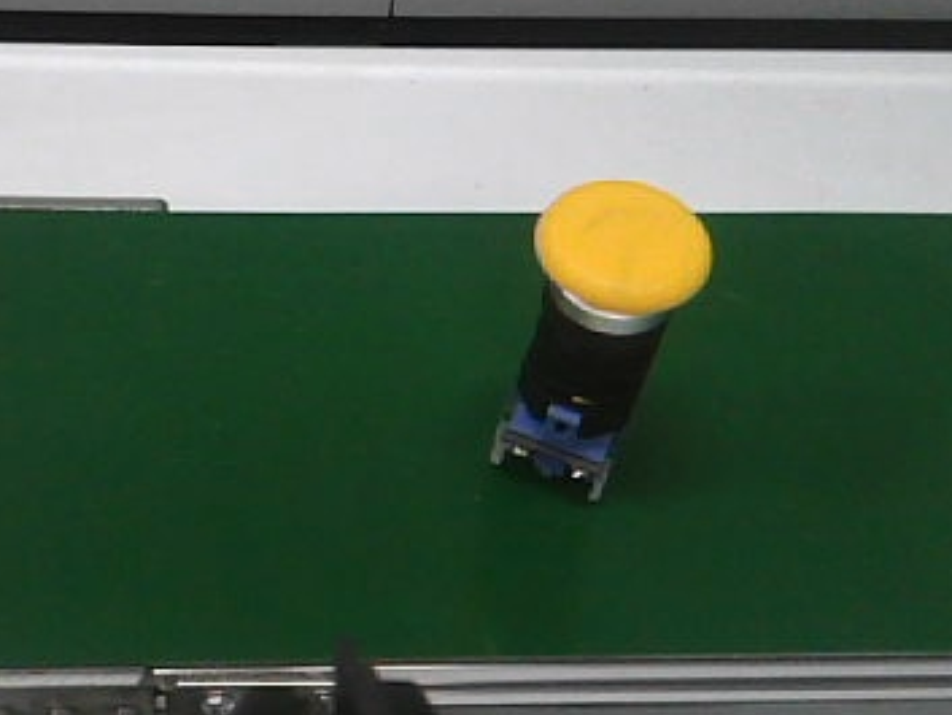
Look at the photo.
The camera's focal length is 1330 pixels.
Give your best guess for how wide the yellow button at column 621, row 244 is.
That'd be about 37 millimeters.
